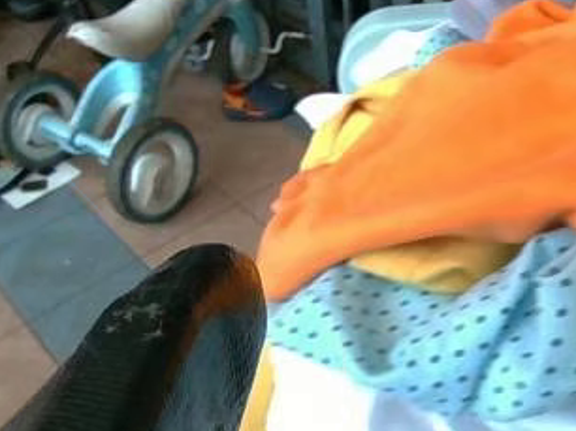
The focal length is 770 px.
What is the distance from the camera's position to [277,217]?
10.63 inches

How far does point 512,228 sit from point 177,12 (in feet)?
3.707

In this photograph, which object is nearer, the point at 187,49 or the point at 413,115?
the point at 413,115

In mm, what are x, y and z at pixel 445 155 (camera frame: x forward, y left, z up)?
(228, -47, 18)

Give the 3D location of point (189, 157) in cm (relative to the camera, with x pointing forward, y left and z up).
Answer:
(121.8, 14.8, 8.9)

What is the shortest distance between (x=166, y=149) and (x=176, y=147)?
1.8cm

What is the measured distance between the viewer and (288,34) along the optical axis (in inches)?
53.91

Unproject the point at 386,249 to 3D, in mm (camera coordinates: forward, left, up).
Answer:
(228, -30, -10)

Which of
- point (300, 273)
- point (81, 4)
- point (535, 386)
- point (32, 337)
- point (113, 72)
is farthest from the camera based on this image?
point (81, 4)

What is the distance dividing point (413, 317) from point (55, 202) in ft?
3.780

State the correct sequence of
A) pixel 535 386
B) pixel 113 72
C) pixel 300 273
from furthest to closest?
pixel 113 72
pixel 300 273
pixel 535 386

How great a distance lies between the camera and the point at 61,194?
4.299 ft

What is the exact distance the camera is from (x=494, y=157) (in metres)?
0.217

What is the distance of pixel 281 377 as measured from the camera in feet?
0.832

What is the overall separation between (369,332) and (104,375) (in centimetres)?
15.7

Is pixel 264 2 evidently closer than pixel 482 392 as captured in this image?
No

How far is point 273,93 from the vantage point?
1386 millimetres

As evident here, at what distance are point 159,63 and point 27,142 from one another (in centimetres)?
25.4

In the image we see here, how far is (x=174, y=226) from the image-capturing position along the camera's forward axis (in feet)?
4.013

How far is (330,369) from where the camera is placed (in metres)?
0.229

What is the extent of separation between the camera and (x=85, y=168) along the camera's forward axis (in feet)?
4.428

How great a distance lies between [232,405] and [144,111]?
1179mm

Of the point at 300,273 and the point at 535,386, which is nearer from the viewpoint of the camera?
the point at 535,386
